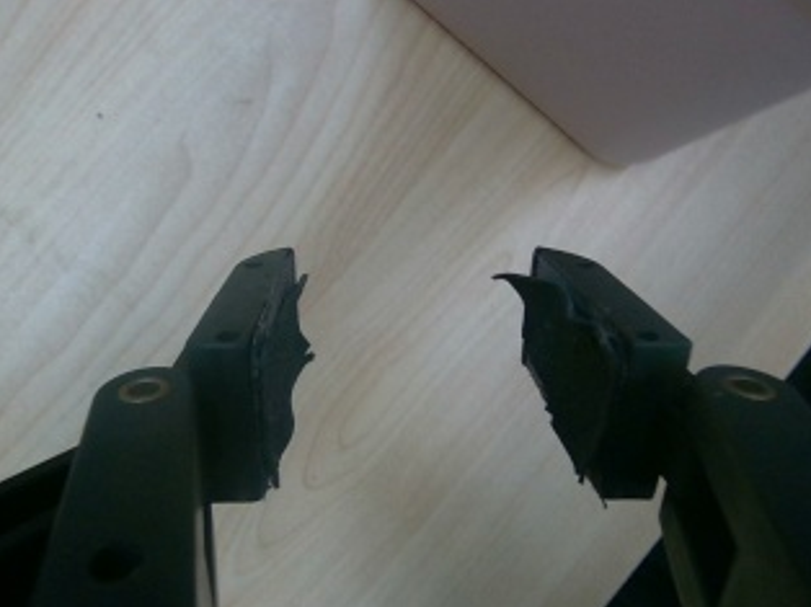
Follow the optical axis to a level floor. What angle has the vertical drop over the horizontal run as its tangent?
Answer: 84 deg
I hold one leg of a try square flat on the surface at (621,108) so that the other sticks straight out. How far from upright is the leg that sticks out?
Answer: 88 deg
